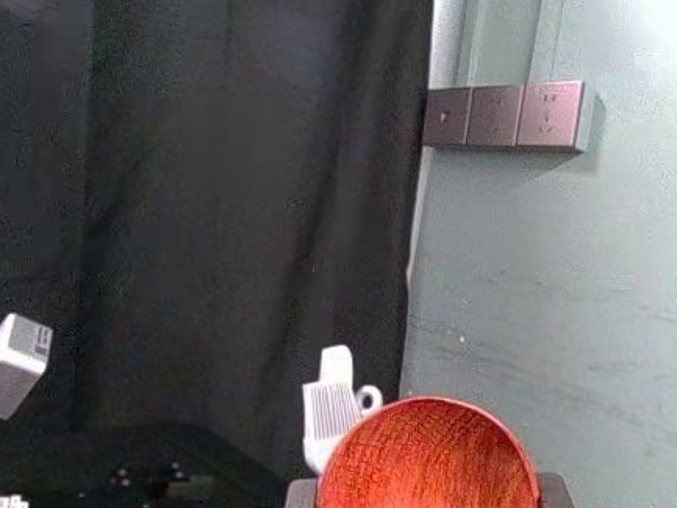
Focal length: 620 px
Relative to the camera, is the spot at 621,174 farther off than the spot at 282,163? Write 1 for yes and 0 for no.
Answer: 0
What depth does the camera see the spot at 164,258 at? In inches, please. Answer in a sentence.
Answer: The spot at 164,258 lies at roughly 33.5 inches from the camera.
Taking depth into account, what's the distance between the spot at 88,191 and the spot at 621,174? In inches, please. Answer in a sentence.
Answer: The actual distance between the spot at 88,191 and the spot at 621,174 is close to 26.3 inches.
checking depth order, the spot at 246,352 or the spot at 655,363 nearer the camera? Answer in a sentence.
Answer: Of the spot at 246,352 and the spot at 655,363, the lower depth value goes to the spot at 655,363.
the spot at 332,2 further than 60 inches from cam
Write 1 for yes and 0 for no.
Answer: 0
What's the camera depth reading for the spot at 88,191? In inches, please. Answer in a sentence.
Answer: The spot at 88,191 has a depth from the camera of 30.7 inches.
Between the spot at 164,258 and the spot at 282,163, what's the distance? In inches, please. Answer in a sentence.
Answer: From the spot at 164,258 to the spot at 282,163 it is 8.4 inches.
